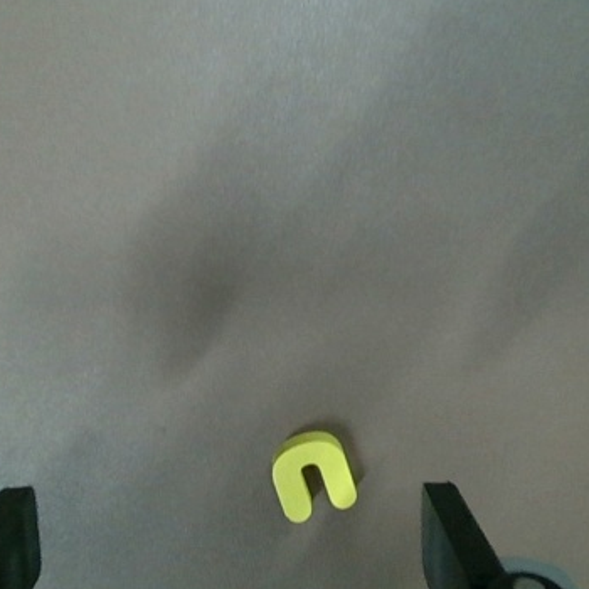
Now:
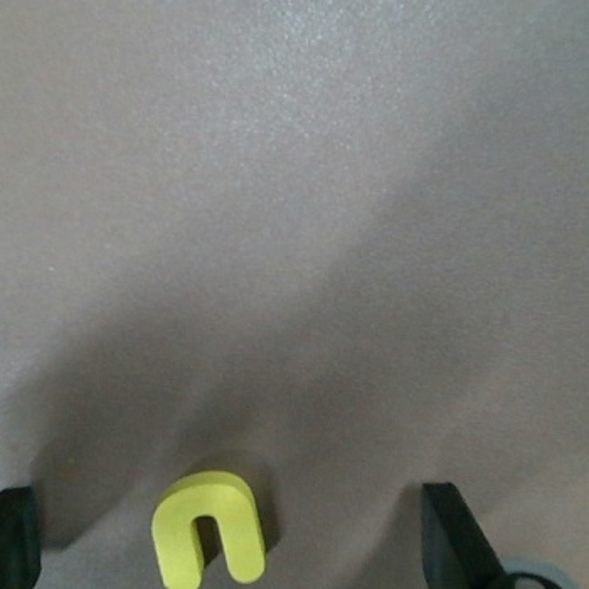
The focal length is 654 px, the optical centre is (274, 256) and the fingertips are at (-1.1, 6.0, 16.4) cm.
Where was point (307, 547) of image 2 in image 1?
[385, 480]
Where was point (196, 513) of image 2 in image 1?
[304, 463]
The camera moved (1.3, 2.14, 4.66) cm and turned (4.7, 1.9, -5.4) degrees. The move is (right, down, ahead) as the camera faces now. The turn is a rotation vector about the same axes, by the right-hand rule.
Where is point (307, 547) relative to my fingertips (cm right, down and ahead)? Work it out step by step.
Match in image 1: (385, 480)
Lens distortion: small
Without the rotation = (385, 480) rotated by (-4.7, -1.9, 5.4) degrees = (341, 549)
Disparity in x = 341 - 307 = 34 px
Pixels from centre = 341 - 274 = 67 px
Depth = (focal length · move right - pixels from centre · move ahead) / disparity = (654 · 1.3 - 67 · 4.66) / 34 = (850.2 - 312.22) / 34 = 537.98 / 34 = 15.8 cm
Right of the camera = (x - centre x) · depth / focal length = (307 - 274) · 15.8 / 654 = 0.8 cm
Down from the camera = (y - centre y) · depth / focal length = (547 - 256) · 15.8 / 654 = 7.0 cm
From the fingertips = (right, down, depth) - fingertips = (0.8, 7.0, 15.8) - (-1.1, 6.0, 16.4) = (1.9, 1.0, -0.6) cm
Between the fingers? maybe
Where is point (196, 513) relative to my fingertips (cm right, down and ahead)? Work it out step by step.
Match in image 1: (304, 463)
Lens distortion: small
Without the rotation = (304, 463) rotated by (-4.7, -1.9, 5.4) degrees = (260, 524)
Disparity in x = 260 - 196 = 64 px
Pixels from centre = 260 - 274 = -14 px
Depth = (focal length · move right - pixels from centre · move ahead) / disparity = (654 · 1.3 - (-14) · 4.66) / 64 = (850.2 - (-65.24)) / 64 = 915.44 / 64 = 14.3 cm
Right of the camera = (x - centre x) · depth / focal length = (196 - 274) · 14.3 / 654 = -1.7 cm
Down from the camera = (y - centre y) · depth / focal length = (513 - 256) · 14.3 / 654 = 5.6 cm
From the fingertips = (right, down, depth) - fingertips = (-1.7, 5.6, 14.3) - (-1.1, 6.0, 16.4) = (-0.6, -0.4, -2.1) cm
Between the fingers? yes
